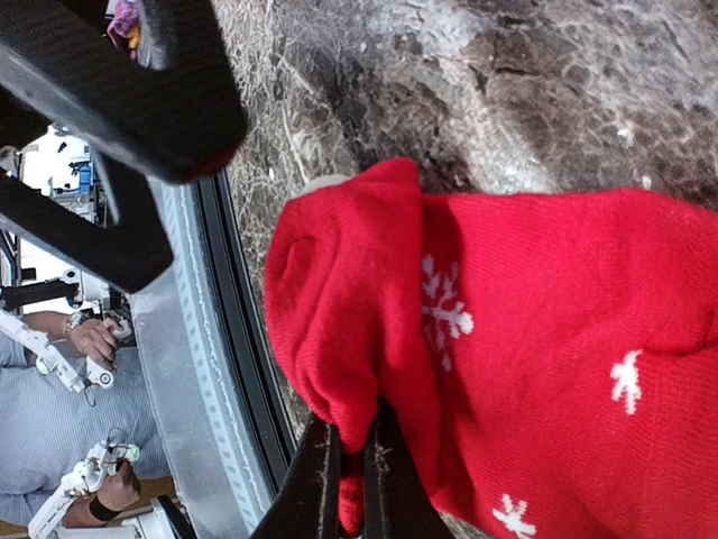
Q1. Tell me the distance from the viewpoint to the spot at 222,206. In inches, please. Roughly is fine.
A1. About 8 inches from the camera.

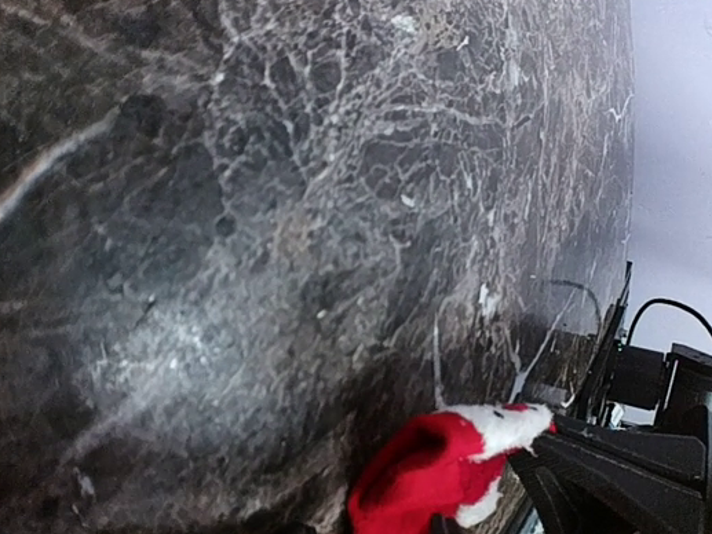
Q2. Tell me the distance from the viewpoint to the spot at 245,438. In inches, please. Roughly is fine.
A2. About 3 inches from the camera.

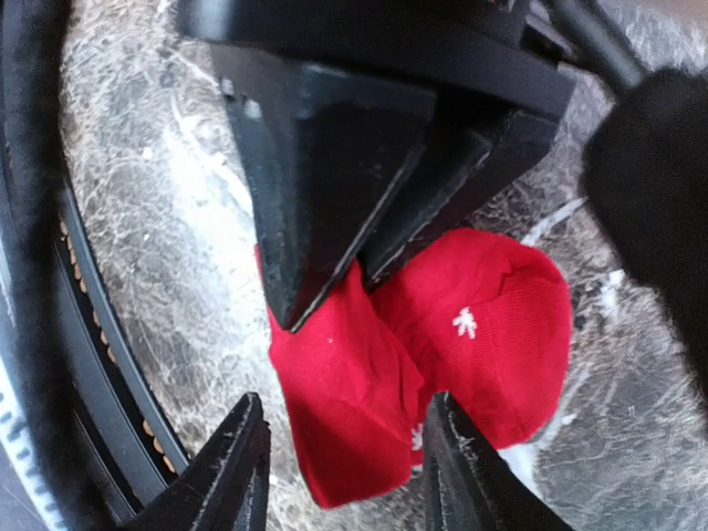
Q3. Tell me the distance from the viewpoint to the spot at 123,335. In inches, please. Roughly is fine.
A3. About 5 inches from the camera.

